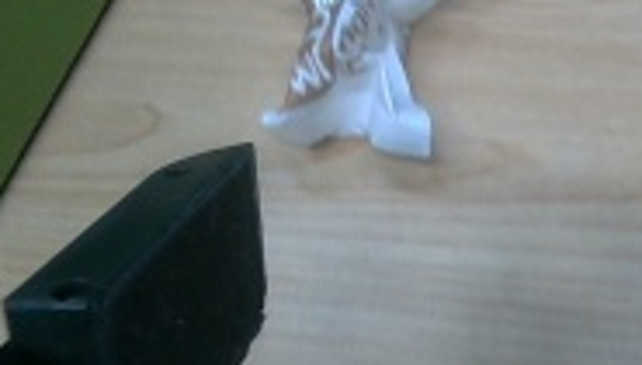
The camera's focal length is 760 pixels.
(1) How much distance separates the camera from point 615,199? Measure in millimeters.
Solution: 152 mm.
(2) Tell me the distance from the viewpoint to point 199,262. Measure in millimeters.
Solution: 85 mm.
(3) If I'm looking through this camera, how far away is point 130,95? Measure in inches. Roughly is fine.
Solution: 8 in.
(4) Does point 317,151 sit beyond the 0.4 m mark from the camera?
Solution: No.
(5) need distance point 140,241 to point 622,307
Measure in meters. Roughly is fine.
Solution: 0.10 m.
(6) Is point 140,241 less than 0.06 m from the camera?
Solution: No.
